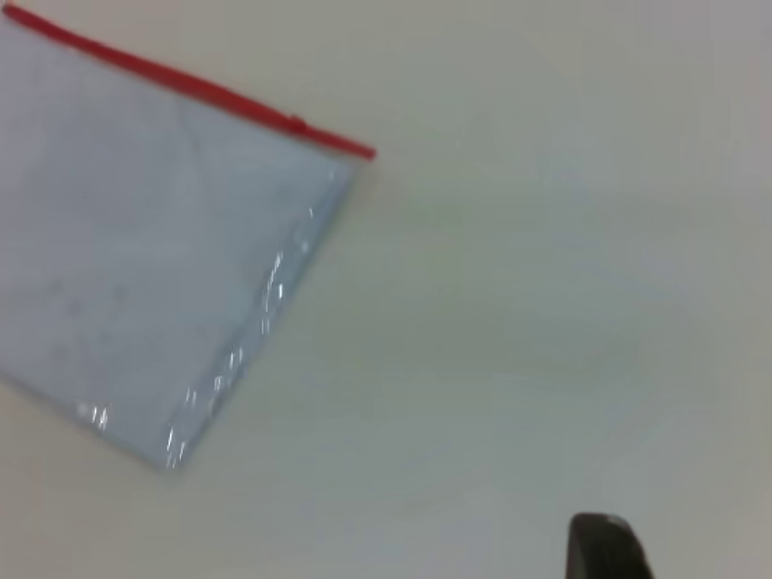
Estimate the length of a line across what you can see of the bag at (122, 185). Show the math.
Physical size: about 23.7 cm
Endpoints: (11, 380), (186, 74)
Apparent size = sqrt((186 - 11)^2 + (380 - 74)^2) = 353 px
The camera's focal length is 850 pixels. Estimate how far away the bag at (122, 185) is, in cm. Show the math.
Distance from the camera = focal length * physical size / apparent size = 850 * 23.7 / 353 = 57.1 cm
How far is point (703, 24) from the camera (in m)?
0.575
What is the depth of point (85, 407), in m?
0.504
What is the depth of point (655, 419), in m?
0.476
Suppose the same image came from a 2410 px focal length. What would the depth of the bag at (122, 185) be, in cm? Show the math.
Distance from the camera = focal length * physical size / apparent size = 2410 * 23.7 / 353 = 161.8 cm
